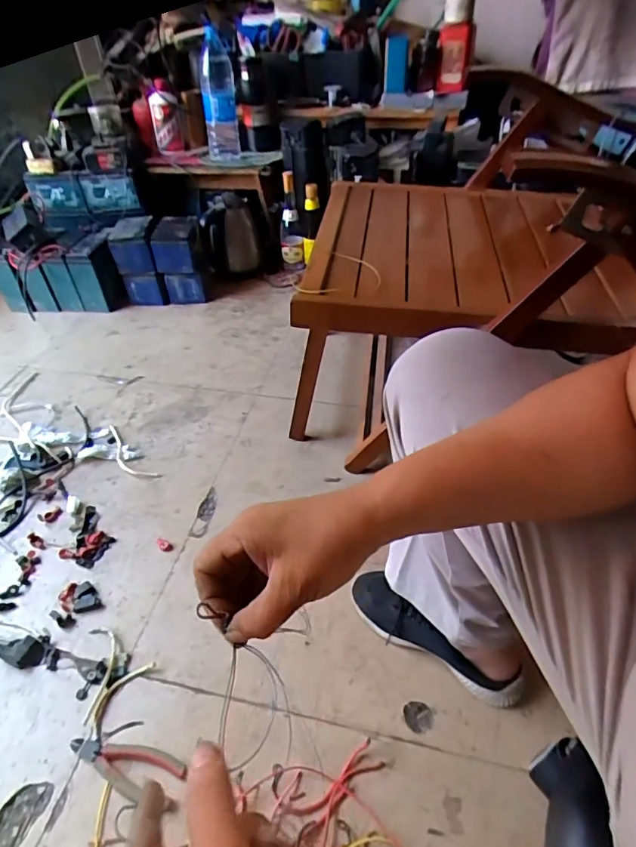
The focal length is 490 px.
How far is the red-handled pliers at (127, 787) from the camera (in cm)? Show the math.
Edge pixels: (74, 752), (186, 766)
Real size across the line of sight ≈ 13.5 cm
Size in pixels = √((186 - 74)² + (766 - 752)²) = 113 px
Depth = focal length · real size / size in pixels = 490 · 13.5 / 113 = 58.5 cm
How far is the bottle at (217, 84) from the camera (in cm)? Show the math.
Edge pixels: (209, 24), (227, 160)
Real size across the line of sight ≈ 34.3 cm
Size in pixels = √((227 - 209)² + (160 - 24)²) = 137 px
Depth = focal length · real size / size in pixels = 490 · 34.3 / 137 = 122.7 cm
